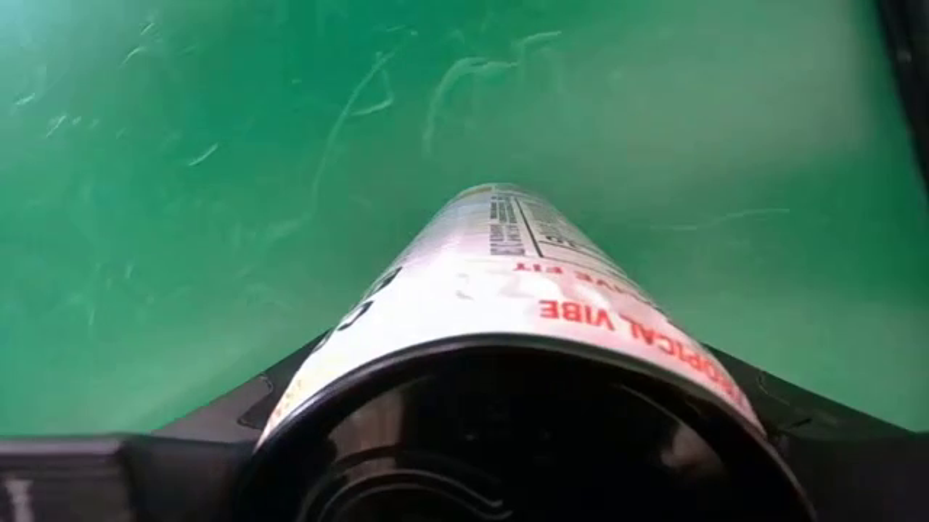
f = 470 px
1. Please estimate the fingertips' distance from the white canned beverage at column 508, row 292.
[a] 3.8 centimetres
[b] 12.1 centimetres
[c] 2.1 centimetres
[d] 6.8 centimetres
[a] 3.8 centimetres
